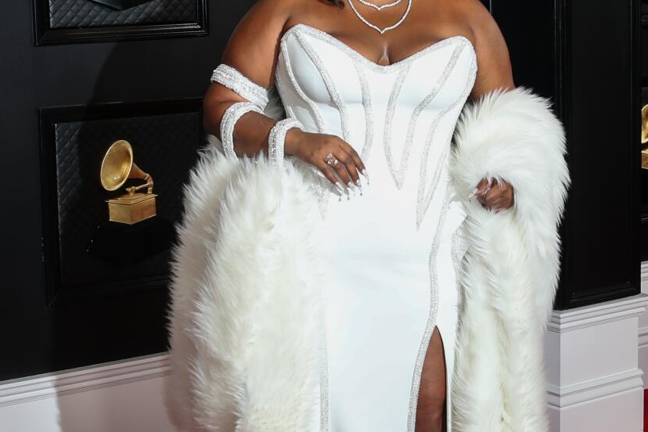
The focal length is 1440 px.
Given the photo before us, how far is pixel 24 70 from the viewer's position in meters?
4.10

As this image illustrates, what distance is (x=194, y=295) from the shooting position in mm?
3373

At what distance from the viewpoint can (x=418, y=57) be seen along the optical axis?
10.8 ft

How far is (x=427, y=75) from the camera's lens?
10.9 feet

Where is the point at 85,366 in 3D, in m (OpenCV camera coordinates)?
(-0.72, 0.46, 4.32)

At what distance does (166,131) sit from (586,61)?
59.3 inches

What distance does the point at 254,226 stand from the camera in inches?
125

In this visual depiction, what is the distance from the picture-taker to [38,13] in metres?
4.09

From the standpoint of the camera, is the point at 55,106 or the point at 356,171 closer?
the point at 356,171

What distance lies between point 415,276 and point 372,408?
320 mm

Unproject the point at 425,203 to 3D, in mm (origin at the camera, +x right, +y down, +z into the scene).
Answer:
(235, -30, 3344)

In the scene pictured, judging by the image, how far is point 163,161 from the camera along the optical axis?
438 cm

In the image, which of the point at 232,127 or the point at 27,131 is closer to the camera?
the point at 232,127

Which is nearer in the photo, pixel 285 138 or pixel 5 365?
pixel 285 138

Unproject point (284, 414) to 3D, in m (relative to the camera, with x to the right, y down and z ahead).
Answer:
(-0.09, 0.44, 3.21)

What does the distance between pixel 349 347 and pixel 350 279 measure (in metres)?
0.16

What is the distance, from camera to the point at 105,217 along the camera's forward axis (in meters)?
4.29

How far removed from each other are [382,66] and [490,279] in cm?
55

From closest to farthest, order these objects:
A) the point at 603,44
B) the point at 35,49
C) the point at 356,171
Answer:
the point at 356,171
the point at 35,49
the point at 603,44

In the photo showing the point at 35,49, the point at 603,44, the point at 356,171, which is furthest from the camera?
the point at 603,44

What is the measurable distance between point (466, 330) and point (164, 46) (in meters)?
1.50

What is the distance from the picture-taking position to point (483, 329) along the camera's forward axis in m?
3.34

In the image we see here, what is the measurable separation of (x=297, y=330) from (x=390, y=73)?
62 centimetres
